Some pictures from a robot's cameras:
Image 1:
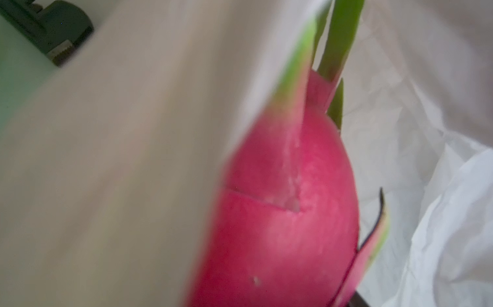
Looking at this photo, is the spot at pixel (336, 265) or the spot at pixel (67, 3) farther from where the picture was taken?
the spot at pixel (67, 3)
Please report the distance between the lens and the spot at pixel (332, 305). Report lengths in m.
approximately 0.063 m
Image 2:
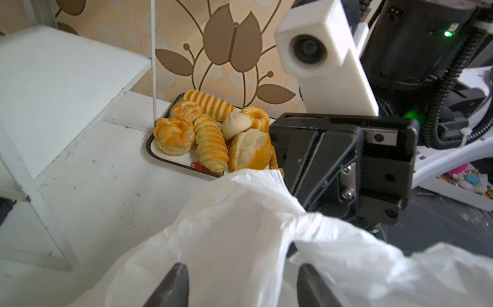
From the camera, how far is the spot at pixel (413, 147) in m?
approximately 0.137 m
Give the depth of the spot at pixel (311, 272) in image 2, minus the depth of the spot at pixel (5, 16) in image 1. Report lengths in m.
-0.135 m
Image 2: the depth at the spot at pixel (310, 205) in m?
approximately 0.127 m
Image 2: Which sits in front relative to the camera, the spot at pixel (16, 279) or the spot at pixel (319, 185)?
the spot at pixel (319, 185)
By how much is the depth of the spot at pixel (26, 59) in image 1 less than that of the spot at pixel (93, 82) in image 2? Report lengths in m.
0.070 m
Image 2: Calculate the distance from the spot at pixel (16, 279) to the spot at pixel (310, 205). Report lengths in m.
approximately 0.368 m
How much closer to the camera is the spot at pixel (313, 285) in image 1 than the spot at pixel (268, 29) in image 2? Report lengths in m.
0.466 m
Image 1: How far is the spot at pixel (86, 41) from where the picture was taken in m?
approximately 0.249 m
